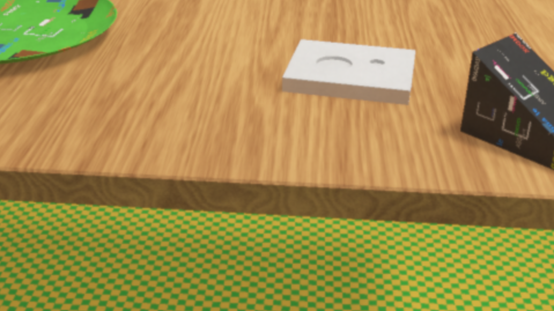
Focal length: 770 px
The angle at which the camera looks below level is 30 degrees.
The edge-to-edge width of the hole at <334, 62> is 34 mm.
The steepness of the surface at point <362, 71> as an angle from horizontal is 0 degrees.
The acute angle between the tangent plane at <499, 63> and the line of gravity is 61 degrees.
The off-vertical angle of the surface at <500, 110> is 0 degrees.
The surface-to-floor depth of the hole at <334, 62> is 4 mm.
